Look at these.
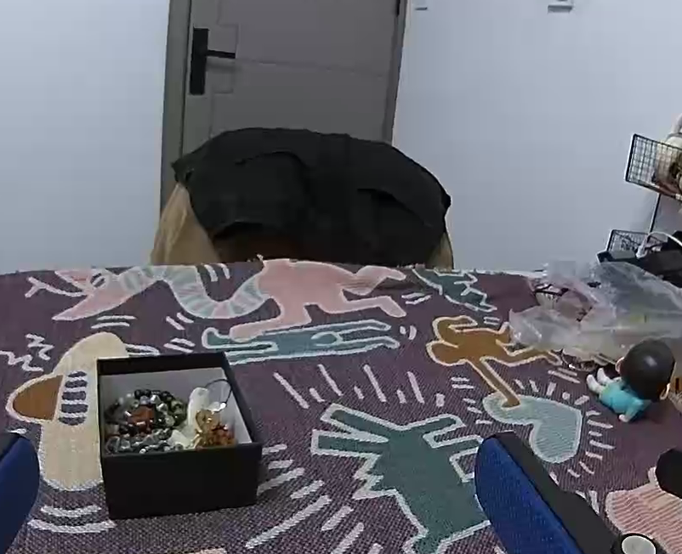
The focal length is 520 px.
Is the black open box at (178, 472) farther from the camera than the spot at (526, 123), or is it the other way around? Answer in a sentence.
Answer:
The spot at (526, 123) is the farther one.
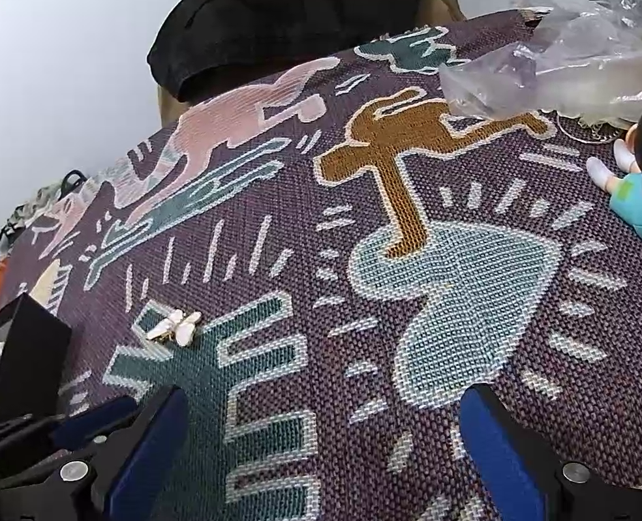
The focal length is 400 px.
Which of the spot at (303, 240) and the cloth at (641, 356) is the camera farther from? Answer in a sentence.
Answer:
The spot at (303, 240), it's more distant.
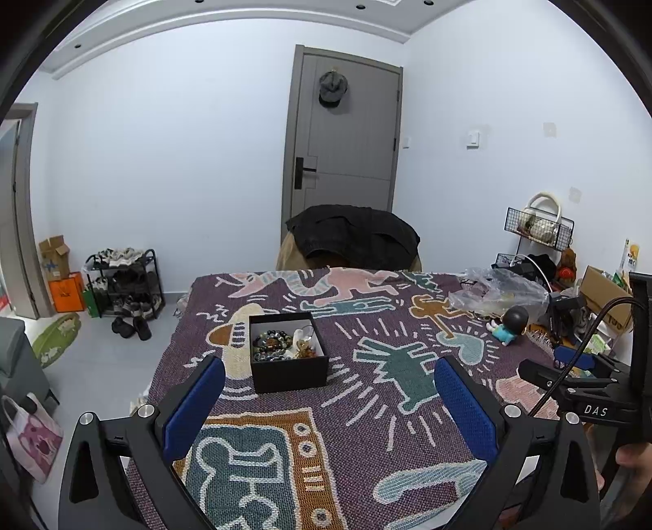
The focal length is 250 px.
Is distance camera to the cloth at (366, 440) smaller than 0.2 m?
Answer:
no
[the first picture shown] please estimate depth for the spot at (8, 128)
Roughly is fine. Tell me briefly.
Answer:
1.47 m from the camera.
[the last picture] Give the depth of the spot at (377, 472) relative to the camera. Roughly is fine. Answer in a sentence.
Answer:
I'd estimate 0.22 m.
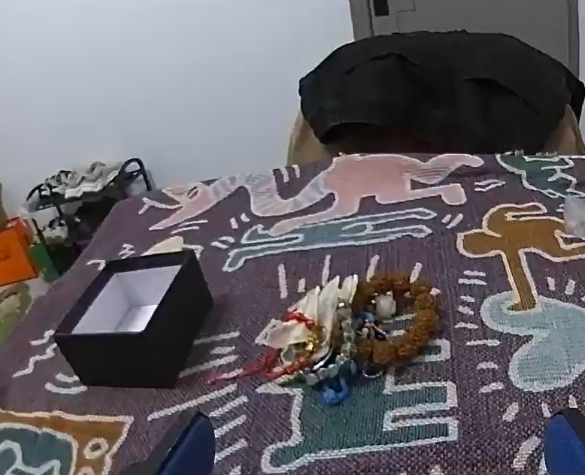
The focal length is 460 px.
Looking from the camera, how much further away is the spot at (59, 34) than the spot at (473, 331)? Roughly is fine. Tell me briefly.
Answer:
1.49 m behind.
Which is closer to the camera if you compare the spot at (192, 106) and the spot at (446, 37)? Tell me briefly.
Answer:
Going with the spot at (446, 37).
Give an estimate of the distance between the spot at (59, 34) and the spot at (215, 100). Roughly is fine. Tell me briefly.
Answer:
Roughly 0.86 m.
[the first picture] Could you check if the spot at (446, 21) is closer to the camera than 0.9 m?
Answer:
no
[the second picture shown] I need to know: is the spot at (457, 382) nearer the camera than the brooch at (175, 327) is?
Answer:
yes
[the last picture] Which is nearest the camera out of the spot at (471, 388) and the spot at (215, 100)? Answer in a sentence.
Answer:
That would be the spot at (471, 388).
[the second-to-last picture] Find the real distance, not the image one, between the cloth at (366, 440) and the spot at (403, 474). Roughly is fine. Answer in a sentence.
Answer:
I get 0.07 m.
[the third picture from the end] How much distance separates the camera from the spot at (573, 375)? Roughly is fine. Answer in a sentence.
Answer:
The camera is 0.14 m from the spot at (573, 375).
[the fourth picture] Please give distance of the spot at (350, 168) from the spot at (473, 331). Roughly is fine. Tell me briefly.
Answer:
Around 0.33 m, point to point.
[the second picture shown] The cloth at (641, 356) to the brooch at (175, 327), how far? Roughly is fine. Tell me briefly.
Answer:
Straight line: 0.26 m.
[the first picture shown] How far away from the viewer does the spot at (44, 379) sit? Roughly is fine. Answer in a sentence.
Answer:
The spot at (44, 379) sits about 0.42 m away.
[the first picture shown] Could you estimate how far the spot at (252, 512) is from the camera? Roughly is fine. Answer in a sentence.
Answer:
The depth is 0.34 m.
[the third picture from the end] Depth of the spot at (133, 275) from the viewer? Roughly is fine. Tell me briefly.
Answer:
0.32 m or so.
